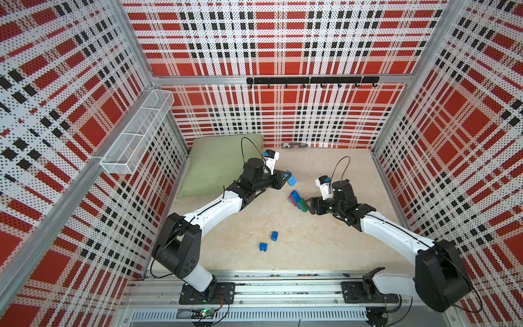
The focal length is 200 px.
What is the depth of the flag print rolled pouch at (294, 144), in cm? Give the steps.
Endpoints: (282, 144), (307, 144)
Actual size ≈ 15.6 cm
Apparent size = 307 - 282 = 25 px
Distance = focal length × actual size / apparent size = 200 × 15.6 / 25 = 124.8 cm
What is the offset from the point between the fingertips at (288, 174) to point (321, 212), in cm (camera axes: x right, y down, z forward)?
12.2, 14.4, -6.4
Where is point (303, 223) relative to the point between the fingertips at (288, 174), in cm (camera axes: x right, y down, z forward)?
8.1, 23.2, 10.4
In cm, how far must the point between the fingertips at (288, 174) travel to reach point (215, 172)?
37.1
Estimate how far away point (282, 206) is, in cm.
99.1
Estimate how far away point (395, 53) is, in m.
0.849
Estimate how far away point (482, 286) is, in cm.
64.0
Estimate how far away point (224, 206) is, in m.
0.556
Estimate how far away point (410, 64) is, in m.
0.889
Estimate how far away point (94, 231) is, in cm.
63.4
